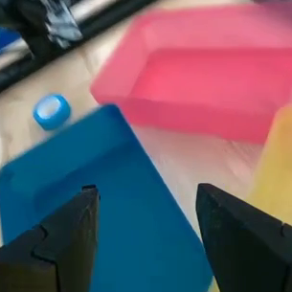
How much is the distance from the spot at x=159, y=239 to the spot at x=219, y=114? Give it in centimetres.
15 centimeters
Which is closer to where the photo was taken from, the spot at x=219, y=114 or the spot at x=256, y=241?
the spot at x=256, y=241
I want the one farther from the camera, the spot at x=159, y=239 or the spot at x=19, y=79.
the spot at x=19, y=79
